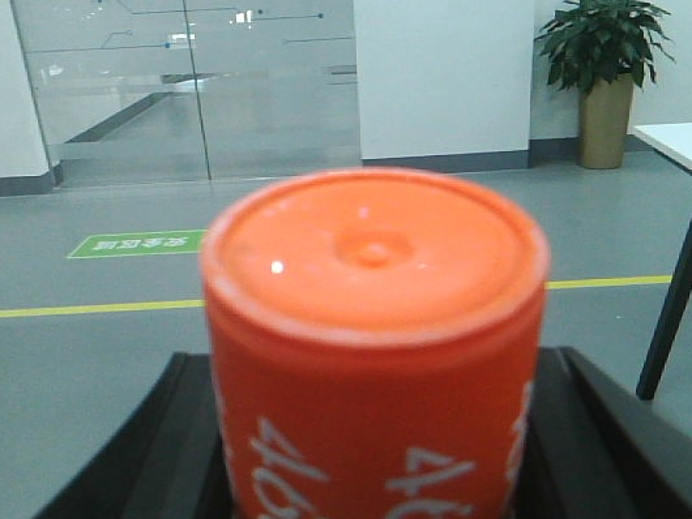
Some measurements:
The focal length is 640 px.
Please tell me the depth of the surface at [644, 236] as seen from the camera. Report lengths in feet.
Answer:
Around 9.2 ft
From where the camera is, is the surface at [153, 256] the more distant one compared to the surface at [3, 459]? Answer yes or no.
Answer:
Yes
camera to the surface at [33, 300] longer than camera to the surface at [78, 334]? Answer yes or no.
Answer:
Yes
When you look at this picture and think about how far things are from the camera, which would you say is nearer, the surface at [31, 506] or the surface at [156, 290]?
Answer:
The surface at [31, 506]
